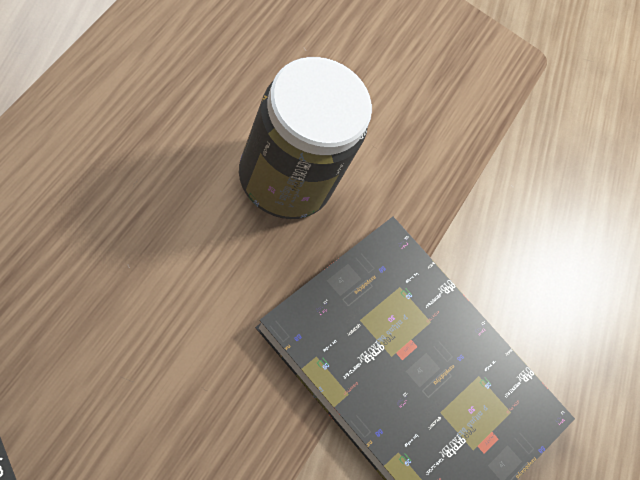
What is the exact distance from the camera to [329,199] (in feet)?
2.345

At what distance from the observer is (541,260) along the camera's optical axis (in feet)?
2.434

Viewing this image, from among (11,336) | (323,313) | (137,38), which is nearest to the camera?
(11,336)

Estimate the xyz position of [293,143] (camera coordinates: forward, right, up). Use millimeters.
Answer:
(603, -17, 63)

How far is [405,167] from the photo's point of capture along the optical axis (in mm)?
744

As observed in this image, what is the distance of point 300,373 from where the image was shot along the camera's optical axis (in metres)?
0.646

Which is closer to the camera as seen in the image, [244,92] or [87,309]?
[87,309]

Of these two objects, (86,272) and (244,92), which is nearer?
(86,272)

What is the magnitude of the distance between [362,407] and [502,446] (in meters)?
0.105

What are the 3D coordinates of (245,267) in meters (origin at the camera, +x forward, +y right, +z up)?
(0.674, -0.055, -0.020)

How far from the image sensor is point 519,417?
0.662 m

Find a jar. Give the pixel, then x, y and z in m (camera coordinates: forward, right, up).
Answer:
(304,137), at (0.595, -0.010, 0.067)

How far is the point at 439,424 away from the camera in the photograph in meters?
0.645

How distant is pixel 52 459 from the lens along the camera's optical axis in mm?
588

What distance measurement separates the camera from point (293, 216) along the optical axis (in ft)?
2.259

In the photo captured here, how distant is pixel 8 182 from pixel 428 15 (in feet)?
1.279

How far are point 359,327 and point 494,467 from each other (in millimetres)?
136

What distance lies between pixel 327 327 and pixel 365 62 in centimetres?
24.8
